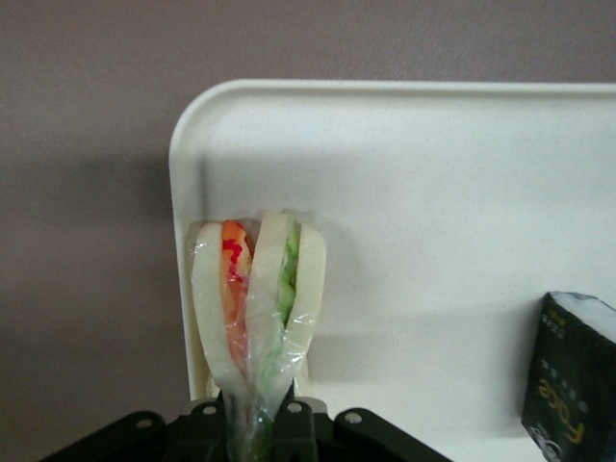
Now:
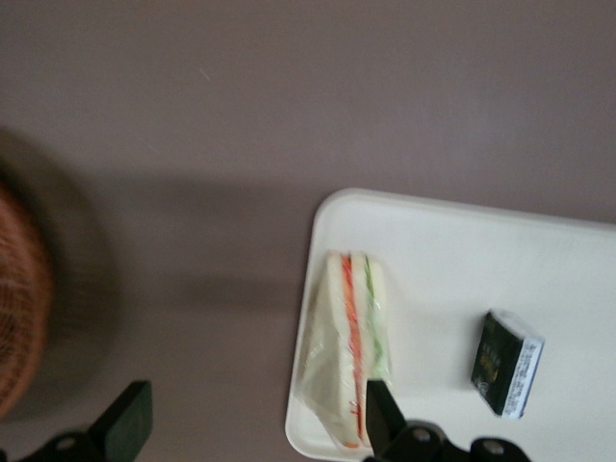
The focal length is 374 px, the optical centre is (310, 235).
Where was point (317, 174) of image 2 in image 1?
[165, 66]
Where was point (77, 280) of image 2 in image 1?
out of view
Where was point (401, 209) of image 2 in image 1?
[346, 113]
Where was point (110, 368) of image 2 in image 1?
out of view
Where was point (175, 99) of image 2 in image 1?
out of view
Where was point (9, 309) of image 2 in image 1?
out of view
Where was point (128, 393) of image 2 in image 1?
on the gripper
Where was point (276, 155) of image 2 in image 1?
[77, 37]
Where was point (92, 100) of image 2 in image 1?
out of view
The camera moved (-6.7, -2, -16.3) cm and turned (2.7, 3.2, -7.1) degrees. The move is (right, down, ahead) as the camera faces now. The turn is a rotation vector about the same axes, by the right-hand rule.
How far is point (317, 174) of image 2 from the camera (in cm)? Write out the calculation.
Match in image 1: (165, 66)
Lens distortion: small
Corrected for the turn = (165, 66) rotated by (-2.7, -3.2, 7.1) degrees = (165, 66)
Parallax in x = 165 - 317 = -152 px
Pixels from centre = 165 - 310 = -145 px
Depth = (focal length · move right - pixels from centre · move ahead) / parallax = (374 · (-6.7) - (-145) · (-16.3)) / (-152) = (-2505.8 - 2363.5) / (-152) = -4869.3 / (-152) = 32.0 cm
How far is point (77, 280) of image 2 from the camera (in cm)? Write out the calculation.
Match in image 1: out of view, so can't triangulate
Depth by eye ≈ 34.0 cm
